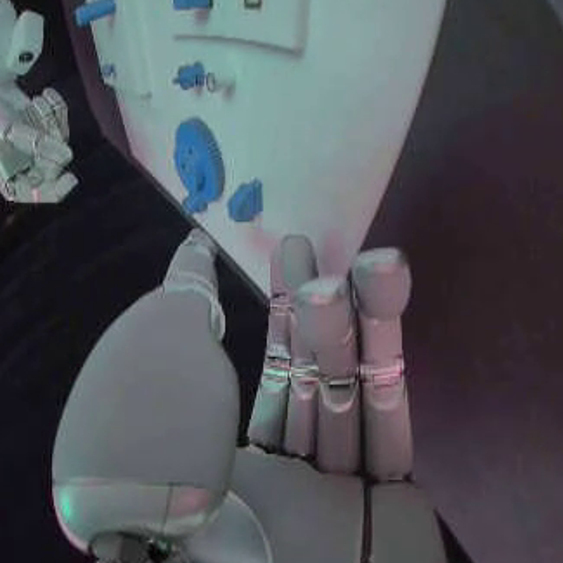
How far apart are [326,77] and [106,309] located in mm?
692

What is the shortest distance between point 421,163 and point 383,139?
2.0 cm

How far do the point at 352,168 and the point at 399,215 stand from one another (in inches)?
1.22

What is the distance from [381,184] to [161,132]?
24.5cm

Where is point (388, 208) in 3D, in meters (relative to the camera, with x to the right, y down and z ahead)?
(0.057, -0.031, 0.119)

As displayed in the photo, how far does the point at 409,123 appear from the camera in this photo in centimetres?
8.8

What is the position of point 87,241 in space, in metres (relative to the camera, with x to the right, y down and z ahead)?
(-0.693, -0.138, 0.665)

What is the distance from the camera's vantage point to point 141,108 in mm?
240

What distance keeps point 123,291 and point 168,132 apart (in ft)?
1.67

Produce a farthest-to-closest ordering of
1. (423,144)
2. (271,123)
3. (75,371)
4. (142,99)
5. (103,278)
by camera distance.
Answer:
(103,278) → (75,371) → (142,99) → (271,123) → (423,144)

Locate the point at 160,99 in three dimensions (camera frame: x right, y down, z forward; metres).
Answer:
(-0.118, -0.158, 0.201)

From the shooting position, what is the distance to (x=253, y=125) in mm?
147

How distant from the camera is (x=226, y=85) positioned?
14.0 centimetres

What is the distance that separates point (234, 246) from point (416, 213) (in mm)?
176

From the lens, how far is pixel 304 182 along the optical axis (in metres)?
0.14

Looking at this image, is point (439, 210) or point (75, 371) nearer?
point (439, 210)

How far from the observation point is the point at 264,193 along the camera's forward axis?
0.17 meters

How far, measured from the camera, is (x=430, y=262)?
0.12m

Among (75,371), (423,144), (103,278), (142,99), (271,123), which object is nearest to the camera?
(423,144)

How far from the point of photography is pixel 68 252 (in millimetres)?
630

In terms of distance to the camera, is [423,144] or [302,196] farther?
[302,196]

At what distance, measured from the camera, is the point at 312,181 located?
0.14m

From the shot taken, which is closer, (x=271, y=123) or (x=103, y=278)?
(x=271, y=123)
